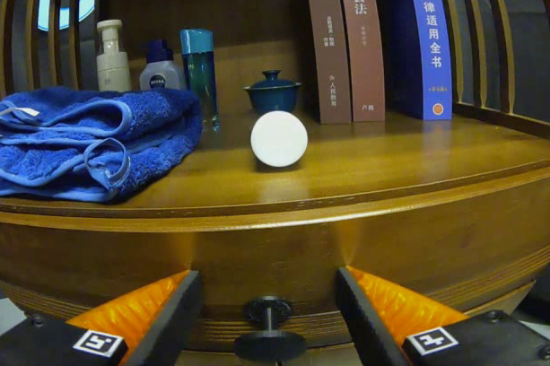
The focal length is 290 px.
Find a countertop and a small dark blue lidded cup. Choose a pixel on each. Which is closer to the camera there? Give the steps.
Countertop: pixel (406, 163), depth ≈ 17.7 cm
Small dark blue lidded cup: pixel (272, 91), depth ≈ 35.3 cm
Compare the depths: 17.7 < 35.3
Answer: countertop
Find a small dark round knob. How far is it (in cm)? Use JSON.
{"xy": [268, 313], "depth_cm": 12.4}
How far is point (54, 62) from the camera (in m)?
0.300
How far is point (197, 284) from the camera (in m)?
0.122
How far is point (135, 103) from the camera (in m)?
0.179
